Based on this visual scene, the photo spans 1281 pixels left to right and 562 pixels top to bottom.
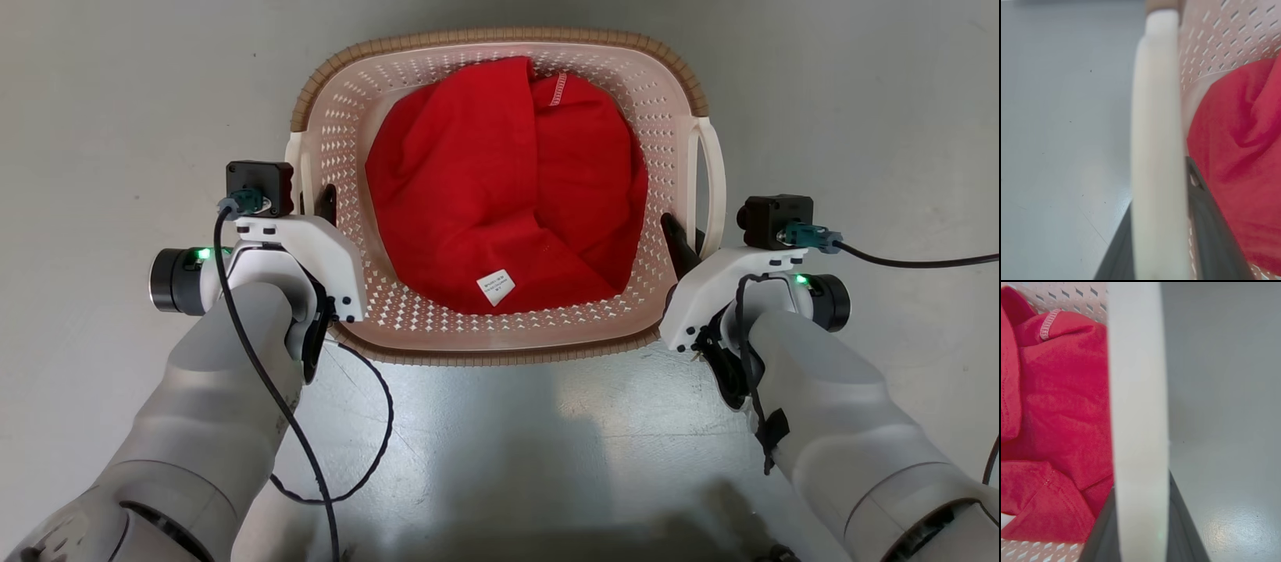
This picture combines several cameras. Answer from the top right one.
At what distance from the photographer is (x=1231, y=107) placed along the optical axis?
0.145 meters

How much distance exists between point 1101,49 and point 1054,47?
0.058 metres

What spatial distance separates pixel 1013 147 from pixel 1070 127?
3.00 inches

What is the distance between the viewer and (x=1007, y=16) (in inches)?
10.62

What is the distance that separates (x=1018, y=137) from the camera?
26.3 centimetres

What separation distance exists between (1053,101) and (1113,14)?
13.4 centimetres

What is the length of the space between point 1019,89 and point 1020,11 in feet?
0.330

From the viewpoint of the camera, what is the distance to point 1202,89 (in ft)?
0.560

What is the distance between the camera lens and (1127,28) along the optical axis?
0.249m

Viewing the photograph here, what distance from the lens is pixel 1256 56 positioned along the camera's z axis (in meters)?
0.145

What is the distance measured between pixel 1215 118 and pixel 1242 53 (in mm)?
56

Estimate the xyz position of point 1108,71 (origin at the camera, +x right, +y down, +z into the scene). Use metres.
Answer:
(-0.040, -0.086, 0.252)

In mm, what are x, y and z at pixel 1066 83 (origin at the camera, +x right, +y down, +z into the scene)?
(-91, -70, 258)

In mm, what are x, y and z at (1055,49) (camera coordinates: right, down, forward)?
(-105, -114, 260)

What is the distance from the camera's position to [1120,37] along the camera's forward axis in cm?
25.1

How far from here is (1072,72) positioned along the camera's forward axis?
10.12 inches

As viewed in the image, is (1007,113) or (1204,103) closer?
(1204,103)

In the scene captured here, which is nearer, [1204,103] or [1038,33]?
[1204,103]

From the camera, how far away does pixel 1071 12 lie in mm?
259

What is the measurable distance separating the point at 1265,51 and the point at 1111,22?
0.192 m
